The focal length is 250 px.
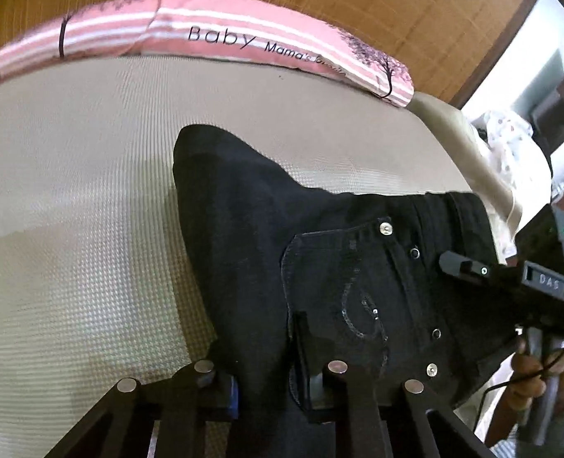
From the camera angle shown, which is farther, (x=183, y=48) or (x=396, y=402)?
(x=183, y=48)

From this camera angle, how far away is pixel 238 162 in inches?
5.60

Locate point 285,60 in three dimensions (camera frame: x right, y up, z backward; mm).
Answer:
(9, 272, -343)

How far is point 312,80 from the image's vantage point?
383 millimetres

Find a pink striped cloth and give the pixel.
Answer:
[226, 26]

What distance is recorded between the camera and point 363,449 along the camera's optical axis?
0.133 feet

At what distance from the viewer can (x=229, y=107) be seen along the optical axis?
254 millimetres

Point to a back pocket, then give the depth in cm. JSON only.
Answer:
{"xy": [350, 297], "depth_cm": 14.6}

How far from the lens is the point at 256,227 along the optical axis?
0.127 m

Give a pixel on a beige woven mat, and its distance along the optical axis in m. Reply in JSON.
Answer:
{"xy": [60, 219], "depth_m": 0.129}

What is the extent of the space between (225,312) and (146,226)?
9.5cm

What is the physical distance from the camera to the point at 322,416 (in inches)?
2.39

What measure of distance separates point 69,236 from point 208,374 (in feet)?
0.454

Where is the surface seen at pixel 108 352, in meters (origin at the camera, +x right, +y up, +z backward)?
(-0.099, -0.068, -0.106)

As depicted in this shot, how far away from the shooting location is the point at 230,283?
0.108 metres

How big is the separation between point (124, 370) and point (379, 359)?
0.498 ft

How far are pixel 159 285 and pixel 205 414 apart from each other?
98 mm

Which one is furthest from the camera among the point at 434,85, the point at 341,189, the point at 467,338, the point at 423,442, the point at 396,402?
the point at 434,85

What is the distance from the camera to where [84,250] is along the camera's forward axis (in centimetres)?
12.8
